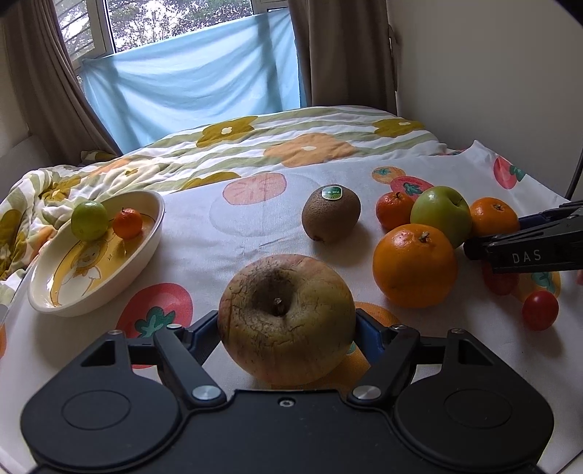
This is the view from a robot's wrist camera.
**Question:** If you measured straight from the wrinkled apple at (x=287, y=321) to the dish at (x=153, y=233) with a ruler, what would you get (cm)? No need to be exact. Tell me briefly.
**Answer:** Around 17 centimeters, point to point.

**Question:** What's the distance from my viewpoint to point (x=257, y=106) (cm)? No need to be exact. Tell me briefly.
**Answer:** About 140 centimeters.

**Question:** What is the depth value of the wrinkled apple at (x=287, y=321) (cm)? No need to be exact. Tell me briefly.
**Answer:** Around 11 centimeters.

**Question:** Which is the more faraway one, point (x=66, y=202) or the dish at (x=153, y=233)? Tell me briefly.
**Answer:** I'd go with point (x=66, y=202).

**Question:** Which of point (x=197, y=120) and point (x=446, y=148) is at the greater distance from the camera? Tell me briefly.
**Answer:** Looks like point (x=197, y=120).

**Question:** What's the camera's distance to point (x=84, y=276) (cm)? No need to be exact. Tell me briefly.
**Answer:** The camera is 24 centimeters from point (x=84, y=276).

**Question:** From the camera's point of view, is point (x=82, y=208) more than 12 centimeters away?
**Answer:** Yes

